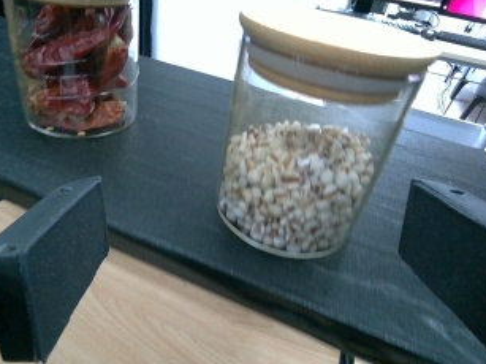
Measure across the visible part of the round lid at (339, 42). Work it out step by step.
Actual size: about 6.0 cm
Edge pixels: (240, 20), (430, 63)
Apparent size = sqrt((430 - 240)^2 + (63 - 20)^2) = 195 px
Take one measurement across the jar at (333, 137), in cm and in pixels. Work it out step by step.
Actual size: about 5.9 cm
Edge pixels: (230, 125), (393, 144)
Apparent size = sqrt((393 - 230)^2 + (144 - 125)^2) = 164 px
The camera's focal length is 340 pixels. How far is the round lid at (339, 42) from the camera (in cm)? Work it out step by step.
Depth = focal length * actual size / apparent size = 340 * 6.0 / 195 = 10.5 cm
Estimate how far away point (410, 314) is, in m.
0.12
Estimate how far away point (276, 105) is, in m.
0.11
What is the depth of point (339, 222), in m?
0.13
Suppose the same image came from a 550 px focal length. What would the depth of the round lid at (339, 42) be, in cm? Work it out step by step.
Depth = focal length * actual size / apparent size = 550 * 6.0 / 195 = 16.9 cm
